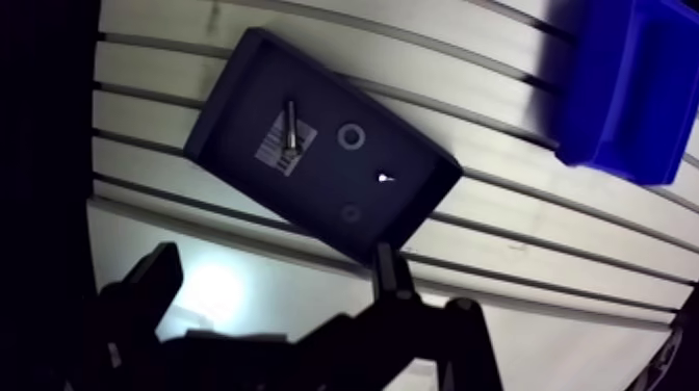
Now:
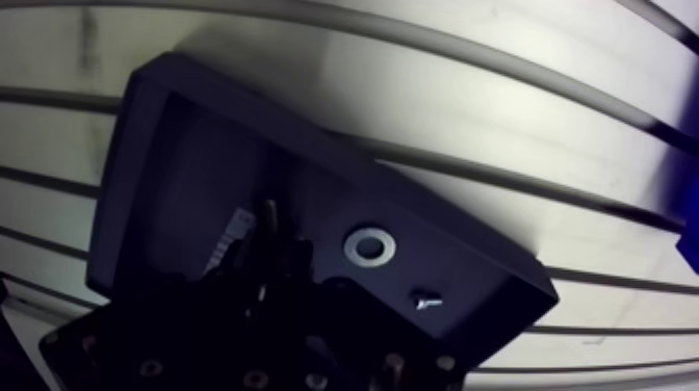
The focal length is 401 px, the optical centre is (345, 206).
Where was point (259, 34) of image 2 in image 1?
[303, 23]
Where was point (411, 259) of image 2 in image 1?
[376, 147]
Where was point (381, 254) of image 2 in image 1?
[357, 141]
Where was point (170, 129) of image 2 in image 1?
[253, 65]
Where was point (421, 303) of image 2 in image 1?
[381, 177]
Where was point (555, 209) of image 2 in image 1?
[461, 124]
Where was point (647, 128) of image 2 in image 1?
[519, 78]
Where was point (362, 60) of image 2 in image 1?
[350, 37]
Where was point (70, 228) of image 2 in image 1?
[170, 129]
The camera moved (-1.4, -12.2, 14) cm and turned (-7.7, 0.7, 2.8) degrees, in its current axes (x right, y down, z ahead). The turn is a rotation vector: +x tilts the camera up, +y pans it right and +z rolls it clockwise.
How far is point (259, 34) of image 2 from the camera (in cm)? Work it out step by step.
Match in image 1: (303, 23)
Lens distortion: too large to triangulate
Estimated depth ≈ 13.7 cm
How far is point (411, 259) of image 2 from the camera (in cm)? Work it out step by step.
Match in image 1: (376, 147)
Lens distortion: small
Corrected for the turn = (376, 147) rotated by (7.7, -0.7, -2.8) degrees = (368, 89)
Disparity in y = 89 - 259 = -170 px
Pixels from centre = 89 - 206 = -117 px
Depth = (focal length * move down - pixels from centre * move ahead) / disparity = (401 * (-12.2) - (-117) * 14) / (-170) = (-4892.2 - (-1638)) / (-170) = -3254.2 / (-170) = 19.1 cm
